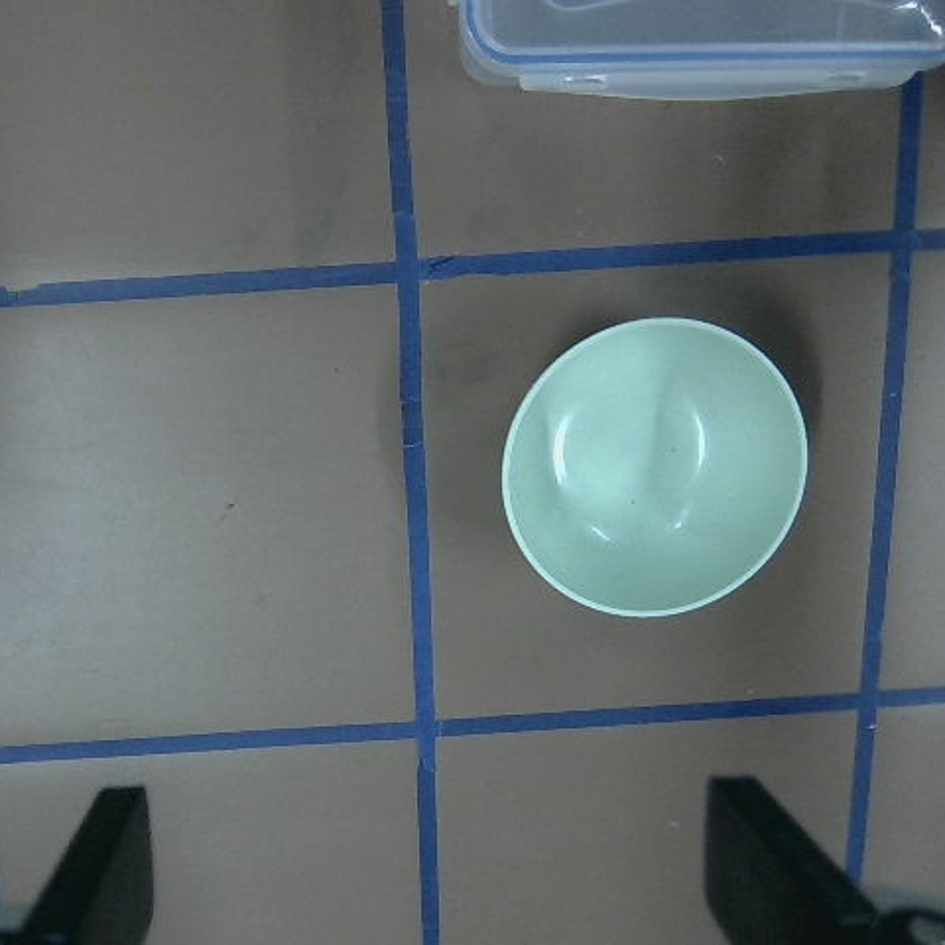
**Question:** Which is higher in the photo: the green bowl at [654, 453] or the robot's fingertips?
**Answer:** the green bowl at [654, 453]

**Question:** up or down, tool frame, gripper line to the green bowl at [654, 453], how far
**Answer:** 1.4 in up

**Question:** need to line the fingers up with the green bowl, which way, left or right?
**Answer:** right

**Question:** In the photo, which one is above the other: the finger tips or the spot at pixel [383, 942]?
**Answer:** the finger tips

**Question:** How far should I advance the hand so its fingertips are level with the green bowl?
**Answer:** 11.7 in

